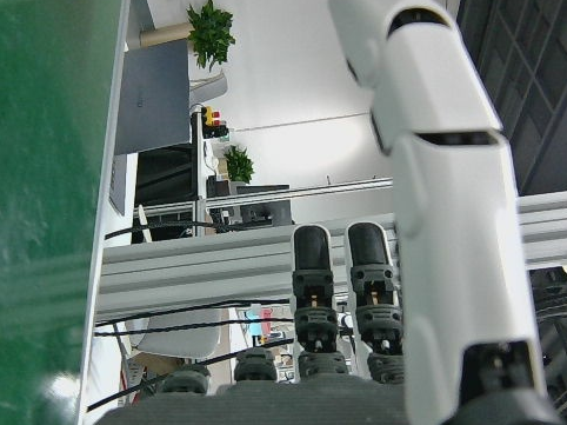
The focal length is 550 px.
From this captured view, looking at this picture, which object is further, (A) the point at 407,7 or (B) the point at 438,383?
(A) the point at 407,7

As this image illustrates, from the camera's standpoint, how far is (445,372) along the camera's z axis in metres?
0.083

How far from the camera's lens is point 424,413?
0.279 ft

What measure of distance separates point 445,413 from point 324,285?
0.466ft

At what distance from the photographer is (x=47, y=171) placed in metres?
0.264

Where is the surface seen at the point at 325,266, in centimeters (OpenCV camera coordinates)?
(1.8, 2.3, 23.2)

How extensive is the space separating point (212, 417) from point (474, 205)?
59mm

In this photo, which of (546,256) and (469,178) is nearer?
(469,178)

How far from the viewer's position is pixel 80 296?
294 millimetres

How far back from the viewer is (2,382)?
195 millimetres

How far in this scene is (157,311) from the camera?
0.479 metres

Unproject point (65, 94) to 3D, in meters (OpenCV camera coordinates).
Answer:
(-0.122, -0.066, 0.304)

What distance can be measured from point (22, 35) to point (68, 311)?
13.4 centimetres

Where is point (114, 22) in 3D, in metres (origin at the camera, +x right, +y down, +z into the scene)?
(-0.140, -0.157, 0.453)

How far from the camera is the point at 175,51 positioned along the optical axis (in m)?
1.268

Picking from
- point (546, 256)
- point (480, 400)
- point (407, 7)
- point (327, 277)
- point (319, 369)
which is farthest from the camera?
point (546, 256)

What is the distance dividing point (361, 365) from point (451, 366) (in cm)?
13.0

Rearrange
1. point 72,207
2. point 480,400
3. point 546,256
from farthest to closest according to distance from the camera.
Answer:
point 546,256
point 72,207
point 480,400

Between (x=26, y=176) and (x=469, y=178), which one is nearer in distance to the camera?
(x=469, y=178)

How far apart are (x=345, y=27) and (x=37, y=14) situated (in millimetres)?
215

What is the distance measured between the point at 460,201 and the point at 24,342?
0.633ft

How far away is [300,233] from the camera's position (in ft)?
0.804

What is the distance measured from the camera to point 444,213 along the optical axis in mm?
89
